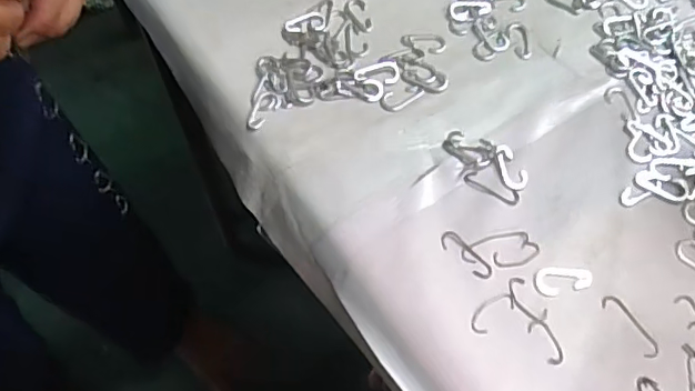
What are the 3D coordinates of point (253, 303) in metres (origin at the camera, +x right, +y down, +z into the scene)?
(-0.174, 0.201, 1.153)

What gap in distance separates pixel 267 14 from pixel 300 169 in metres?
0.156

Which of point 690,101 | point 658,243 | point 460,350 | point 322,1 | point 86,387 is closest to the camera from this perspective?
point 460,350

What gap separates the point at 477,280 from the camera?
409 mm

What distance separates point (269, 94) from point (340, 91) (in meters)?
0.055

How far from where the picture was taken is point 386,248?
0.418 metres

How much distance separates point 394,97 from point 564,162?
0.448 feet

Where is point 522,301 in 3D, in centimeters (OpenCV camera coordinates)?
(11.4, 6.9, 40.3)

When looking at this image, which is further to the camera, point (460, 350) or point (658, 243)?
point (658, 243)

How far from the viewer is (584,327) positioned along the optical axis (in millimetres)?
395

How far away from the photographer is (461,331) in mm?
391

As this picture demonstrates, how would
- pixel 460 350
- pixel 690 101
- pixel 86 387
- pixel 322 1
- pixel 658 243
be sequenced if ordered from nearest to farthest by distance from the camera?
pixel 460 350, pixel 658 243, pixel 690 101, pixel 322 1, pixel 86 387

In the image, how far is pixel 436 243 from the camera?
16.57 inches

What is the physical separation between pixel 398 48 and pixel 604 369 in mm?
287

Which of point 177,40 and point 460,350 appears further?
point 177,40

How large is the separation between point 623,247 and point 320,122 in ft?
0.763

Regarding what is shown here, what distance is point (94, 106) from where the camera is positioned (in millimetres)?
1467

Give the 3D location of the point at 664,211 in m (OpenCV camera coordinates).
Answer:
(0.223, 0.011, 0.436)

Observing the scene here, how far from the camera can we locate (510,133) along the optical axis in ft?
1.529

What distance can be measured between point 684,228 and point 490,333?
162 millimetres

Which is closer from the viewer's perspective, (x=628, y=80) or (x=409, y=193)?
(x=409, y=193)

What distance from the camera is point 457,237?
0.424 m

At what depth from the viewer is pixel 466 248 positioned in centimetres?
42.1
